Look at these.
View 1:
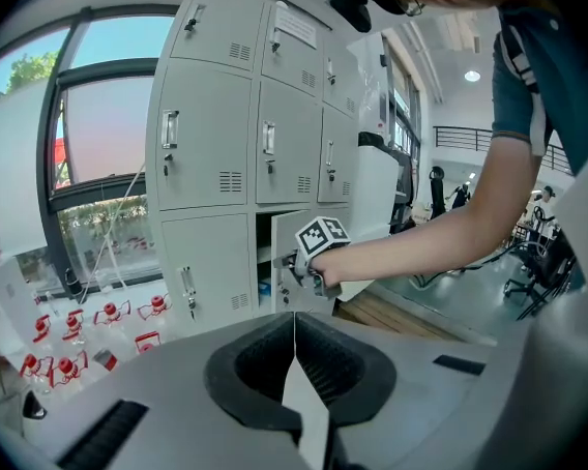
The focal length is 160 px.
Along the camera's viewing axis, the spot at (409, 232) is 23.8 centimetres out.
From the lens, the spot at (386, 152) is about 92.6 centimetres away.
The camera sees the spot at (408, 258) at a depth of 22.7 centimetres.
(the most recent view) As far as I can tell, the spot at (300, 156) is 59.6 centimetres from the camera.
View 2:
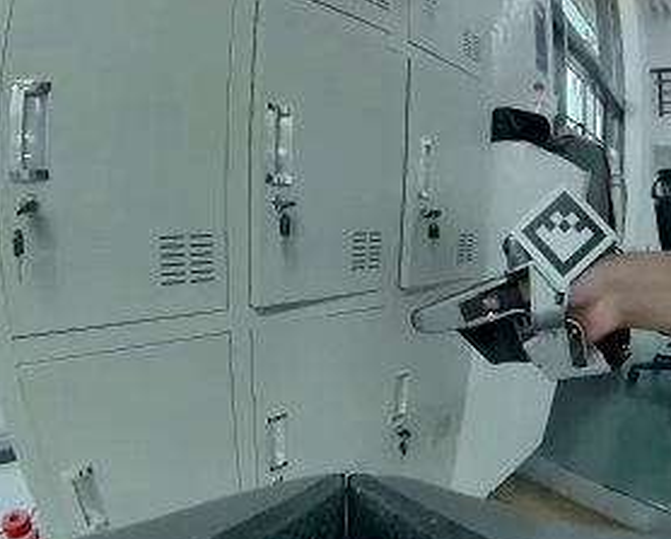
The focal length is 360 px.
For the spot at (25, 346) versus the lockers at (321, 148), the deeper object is the lockers at (321, 148).
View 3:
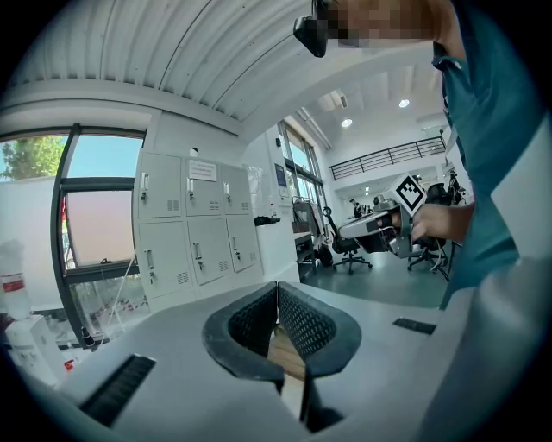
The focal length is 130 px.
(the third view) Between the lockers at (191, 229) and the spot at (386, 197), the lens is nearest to the spot at (386, 197).
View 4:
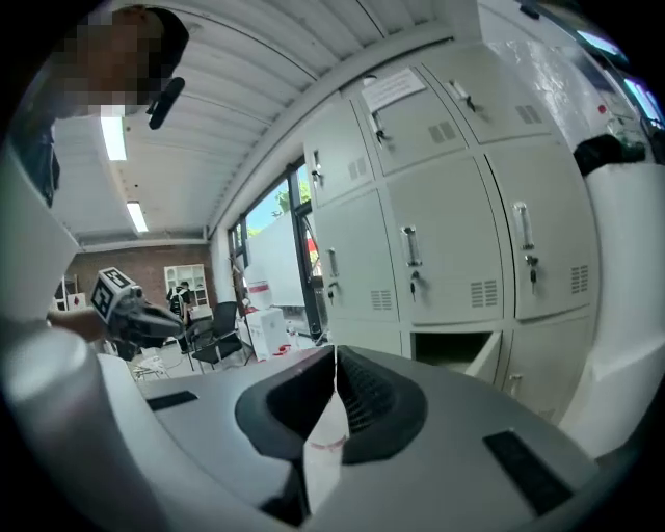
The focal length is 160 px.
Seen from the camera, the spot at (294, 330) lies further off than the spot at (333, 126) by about 152.2 centimetres.
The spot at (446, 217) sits 37.1 centimetres from the camera.
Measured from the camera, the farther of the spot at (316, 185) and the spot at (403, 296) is the spot at (316, 185).
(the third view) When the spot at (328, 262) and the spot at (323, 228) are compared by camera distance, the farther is the spot at (323, 228).
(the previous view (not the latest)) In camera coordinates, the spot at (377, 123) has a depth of 436.5 centimetres.
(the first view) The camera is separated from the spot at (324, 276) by 30.7 centimetres.
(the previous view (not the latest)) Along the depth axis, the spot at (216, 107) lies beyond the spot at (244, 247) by 36.7 centimetres.
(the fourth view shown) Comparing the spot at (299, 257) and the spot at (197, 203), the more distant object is the spot at (197, 203).
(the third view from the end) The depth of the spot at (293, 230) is 53.9 centimetres.
